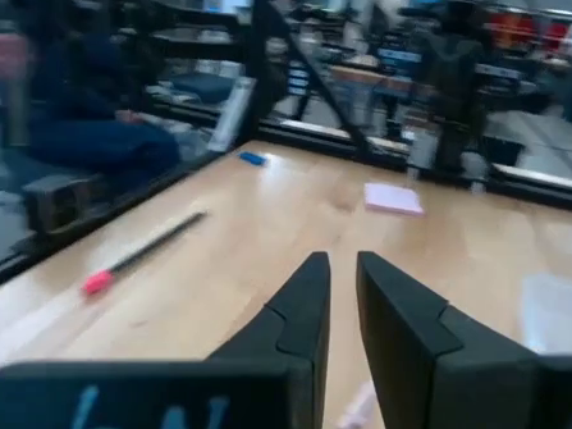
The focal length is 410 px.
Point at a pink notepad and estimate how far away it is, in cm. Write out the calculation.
Pixel: (387, 197)
Edges: (365, 194), (419, 202)
Span in the image = √((419 - 365)² + (202 - 194)²) = 55 px
True span ≈ 8.0 cm
Depth = focal length · true span / span in the image = 410 · 8.0 / 55 = 59.6 cm
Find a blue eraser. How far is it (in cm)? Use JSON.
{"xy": [248, 156], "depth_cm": 67.6}
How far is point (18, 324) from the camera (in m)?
0.30
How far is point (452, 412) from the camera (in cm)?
5.7
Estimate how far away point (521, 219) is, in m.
0.60
